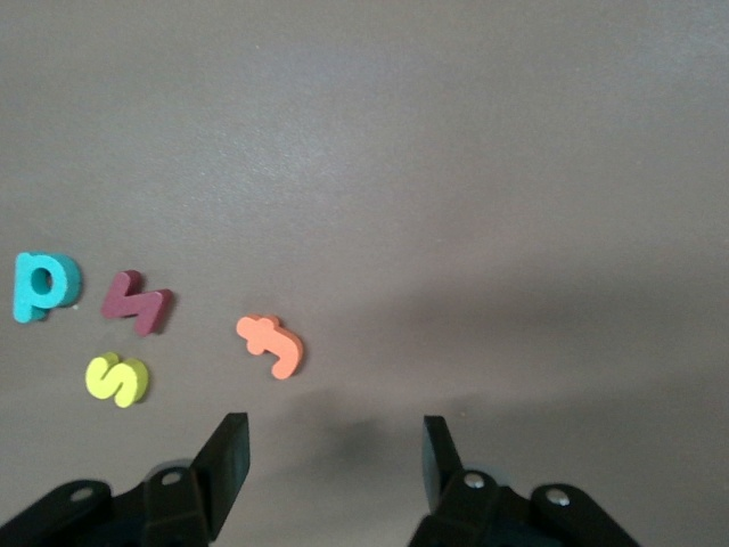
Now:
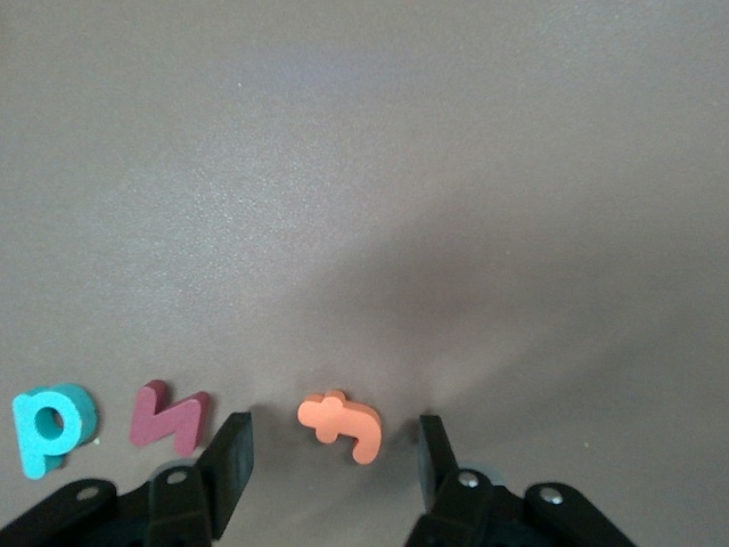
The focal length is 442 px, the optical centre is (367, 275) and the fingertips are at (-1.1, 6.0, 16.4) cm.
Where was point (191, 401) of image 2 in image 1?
[156, 293]
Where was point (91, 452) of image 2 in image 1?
[69, 315]
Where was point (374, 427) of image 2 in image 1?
[294, 352]
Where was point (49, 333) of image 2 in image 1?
[58, 210]
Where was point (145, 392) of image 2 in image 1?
[121, 276]
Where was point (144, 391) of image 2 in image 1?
[120, 275]
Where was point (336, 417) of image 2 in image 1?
[266, 336]
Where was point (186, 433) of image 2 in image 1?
[145, 317]
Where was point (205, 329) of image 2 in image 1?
[182, 240]
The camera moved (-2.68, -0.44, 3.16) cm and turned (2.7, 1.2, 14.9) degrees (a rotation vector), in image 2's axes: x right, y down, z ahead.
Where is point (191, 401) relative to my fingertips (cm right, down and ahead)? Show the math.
Match in image 1: (156, 293)
Lens distortion: small
Without the rotation = (156, 293) rotated by (-2.7, -1.2, -14.9) degrees = (158, 370)
Disparity in x = 158 - 191 = -33 px
Pixels from centre = 158 - 367 = -209 px
Depth = (focal length * move right - pixels from centre * move ahead) / disparity = (442 * (-2.68) - (-209) * 3.16) / (-33) = (-1184.56 - (-660.44)) / (-33) = -524.12 / (-33) = 15.9 cm
Right of the camera = (x - centre x) * depth / focal length = (191 - 367) * 15.9 / 442 = -6.3 cm
Down from the camera = (y - centre y) * depth / focal length = (401 - 275) * 15.9 / 442 = 4.5 cm
From the fingertips = (right, down, depth) - fingertips = (-6.3, 4.5, 15.9) - (-1.1, 6.0, 16.4) = (-5.2, -1.5, -0.5) cm
Between the fingers? no
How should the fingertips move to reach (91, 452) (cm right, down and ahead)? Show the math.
Match in image 1: (69, 315)
Lens distortion: small
Without the rotation = (69, 315) rotated by (-2.7, -1.2, -14.9) degrees = (76, 415)
Disparity in y = 415 - 452 = -37 px
Pixels from centre = 415 - 275 = 140 px
Depth = (focal length * move down - pixels from centre * move ahead) / disparity = (442 * (-0.44) - 140 * 3.16) / (-37) = (-194.48 - 442.4) / (-37) = -636.88 / (-37) = 17.2 cm
Right of the camera ≈ -10.9 cm
Down from the camera ≈ 7.0 cm
From the fingertips = (right, down, depth) - fingertips = (-10.9, 7.0, 17.2) - (-1.1, 6.0, 16.4) = (-9.8, 1.0, 0.8) cm
Between the fingers? no
